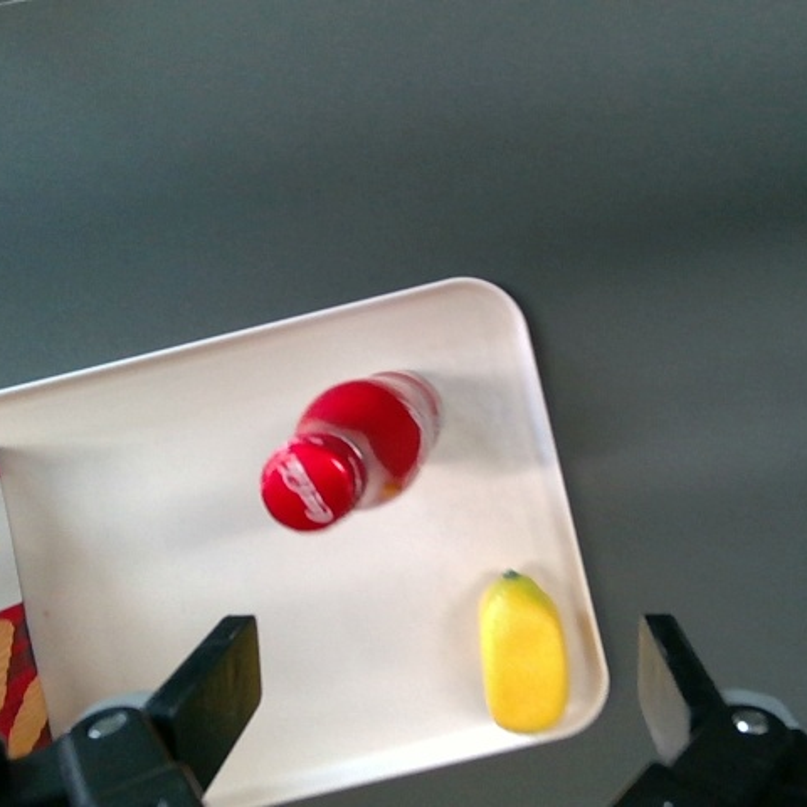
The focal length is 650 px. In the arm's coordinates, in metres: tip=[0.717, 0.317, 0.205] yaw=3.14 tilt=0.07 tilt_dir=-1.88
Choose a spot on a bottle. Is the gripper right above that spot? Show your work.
Bottle: at (343, 454)
Spot straight below the gripper: (460, 477)
Offset right in the picture ≈ -0.029 m
Offset up in the picture ≈ 0.037 m
Picture right, in the arm's axes = (cos(yaw), sin(yaw)) = (cos(3.14), sin(3.14)) = (-1.000, 0.002)
Picture up, in the arm's axes = (-sin(yaw), cos(yaw)) = (-0.002, -1.000)
Move = offset right × picture right + offset up × picture up = -0.029 × (-1.000, 0.002) + 0.037 × (-0.002, -1.000) = (0.029, -0.037) m
Target = tip + move = (0.717, 0.317) + (0.029, -0.037) = (0.746, 0.280) m
Length of the move = √(0.029² + (-0.037)²) = 0.047 m
Lined up (within 0.02 m)? 0.047 ≥ 0.02, so no
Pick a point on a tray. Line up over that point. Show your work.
Tray: at (157, 555)
Spot straight below the gripper: (460, 477)
Offset right in the picture ≈ -0.174 m
Offset up in the picture ≈ -0.041 m
Picture right, in the arm's axes = (cos(yaw), sin(yaw)) = (cos(3.14), sin(3.14)) = (-1.000, 0.002)
Picture up, in the arm's axes = (-sin(yaw), cos(yaw)) = (-0.002, -1.000)
Move = offset right × picture right + offset up × picture up = -0.174 × (-1.000, 0.002) + (-0.041) × (-0.002, -1.000) = (0.174, 0.041) m
Target = tip + move = (0.717, 0.317) + (0.174, 0.041) = (0.891, 0.358) m
Length of the move = √(0.174² + 0.041²) = 0.179 m
Lined up already (within 0.02 m)? 0.179 ≥ 0.02, so no
